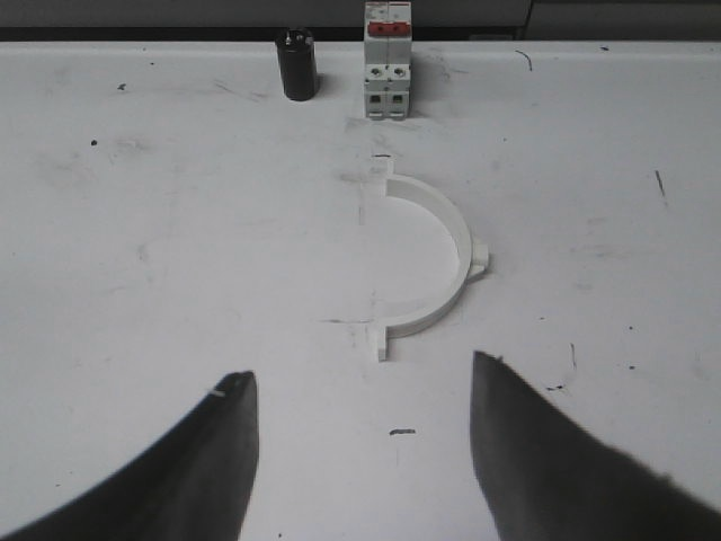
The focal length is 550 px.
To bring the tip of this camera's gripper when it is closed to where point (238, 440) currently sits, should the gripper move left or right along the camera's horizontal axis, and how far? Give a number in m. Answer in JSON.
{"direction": "left", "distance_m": 0.024}

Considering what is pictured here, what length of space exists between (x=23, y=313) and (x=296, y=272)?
0.18 m

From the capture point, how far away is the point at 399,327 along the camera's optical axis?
0.35 m

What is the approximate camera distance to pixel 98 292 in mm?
382

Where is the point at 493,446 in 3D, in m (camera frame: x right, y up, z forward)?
(0.025, -0.034, 0.100)

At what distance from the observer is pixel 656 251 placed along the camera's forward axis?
38.7 cm

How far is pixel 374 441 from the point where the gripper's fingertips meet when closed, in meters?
0.22

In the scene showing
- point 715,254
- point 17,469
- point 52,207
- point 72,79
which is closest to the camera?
point 17,469

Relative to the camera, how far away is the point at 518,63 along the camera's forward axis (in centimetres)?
48.6

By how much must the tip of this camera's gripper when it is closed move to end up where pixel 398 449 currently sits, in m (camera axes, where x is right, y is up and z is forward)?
(0.021, -0.080, 0.208)

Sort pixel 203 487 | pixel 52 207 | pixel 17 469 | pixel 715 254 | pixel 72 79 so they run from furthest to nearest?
1. pixel 72 79
2. pixel 52 207
3. pixel 715 254
4. pixel 17 469
5. pixel 203 487

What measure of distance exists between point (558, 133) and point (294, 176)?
21.2cm

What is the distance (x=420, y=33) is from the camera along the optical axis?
0.51m

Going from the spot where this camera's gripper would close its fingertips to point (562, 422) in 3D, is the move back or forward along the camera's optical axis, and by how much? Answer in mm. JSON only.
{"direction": "back", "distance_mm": 29}

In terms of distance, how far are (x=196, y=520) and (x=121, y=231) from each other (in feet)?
1.21

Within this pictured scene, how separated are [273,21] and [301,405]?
1.150 feet

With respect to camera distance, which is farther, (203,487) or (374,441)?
(374,441)

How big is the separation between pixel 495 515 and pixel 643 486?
39 mm

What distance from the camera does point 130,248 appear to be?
0.40 metres

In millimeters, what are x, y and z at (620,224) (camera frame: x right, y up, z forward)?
(188, 23, 400)

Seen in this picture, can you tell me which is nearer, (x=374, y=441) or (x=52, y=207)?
(x=374, y=441)

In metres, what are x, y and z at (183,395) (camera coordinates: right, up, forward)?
(-0.108, -0.085, 0.345)

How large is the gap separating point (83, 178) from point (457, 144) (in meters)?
0.29

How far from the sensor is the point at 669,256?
1.264ft

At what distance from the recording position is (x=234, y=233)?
1.329ft

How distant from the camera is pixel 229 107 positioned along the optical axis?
46.9cm

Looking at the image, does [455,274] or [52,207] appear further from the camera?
[52,207]
